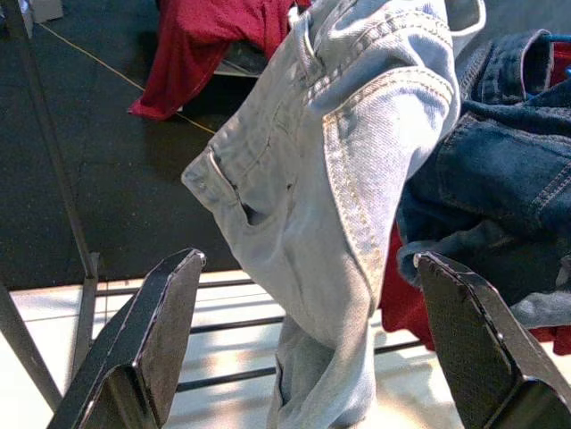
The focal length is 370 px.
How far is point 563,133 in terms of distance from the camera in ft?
0.855

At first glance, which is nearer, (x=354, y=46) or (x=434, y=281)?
(x=434, y=281)

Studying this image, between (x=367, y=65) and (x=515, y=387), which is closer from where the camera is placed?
(x=515, y=387)

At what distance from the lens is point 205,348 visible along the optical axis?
0.749 metres

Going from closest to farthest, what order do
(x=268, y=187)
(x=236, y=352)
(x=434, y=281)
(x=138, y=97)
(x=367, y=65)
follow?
(x=434, y=281)
(x=367, y=65)
(x=268, y=187)
(x=236, y=352)
(x=138, y=97)

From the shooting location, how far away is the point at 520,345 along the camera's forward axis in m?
0.070

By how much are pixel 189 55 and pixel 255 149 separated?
87.2 cm

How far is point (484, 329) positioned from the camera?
2.99 inches

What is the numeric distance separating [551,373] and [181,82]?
3.656ft

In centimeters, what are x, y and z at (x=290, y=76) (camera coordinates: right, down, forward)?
(0.3, -8.3, 21.7)

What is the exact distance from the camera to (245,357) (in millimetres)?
758

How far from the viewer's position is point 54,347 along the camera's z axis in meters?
0.684

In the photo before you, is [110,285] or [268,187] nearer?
[268,187]

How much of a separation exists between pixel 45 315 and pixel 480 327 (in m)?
0.839

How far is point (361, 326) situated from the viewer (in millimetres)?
152

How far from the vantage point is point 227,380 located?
722 mm

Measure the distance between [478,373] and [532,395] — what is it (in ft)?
0.039

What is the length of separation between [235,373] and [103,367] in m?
0.737

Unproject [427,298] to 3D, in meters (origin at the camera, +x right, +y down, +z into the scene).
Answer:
(0.042, 0.025, 0.106)

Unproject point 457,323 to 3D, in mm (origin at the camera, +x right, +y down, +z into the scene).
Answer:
(41, 26, 86)

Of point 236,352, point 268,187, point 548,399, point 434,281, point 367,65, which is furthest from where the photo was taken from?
point 236,352

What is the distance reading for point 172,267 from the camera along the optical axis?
0.094 meters
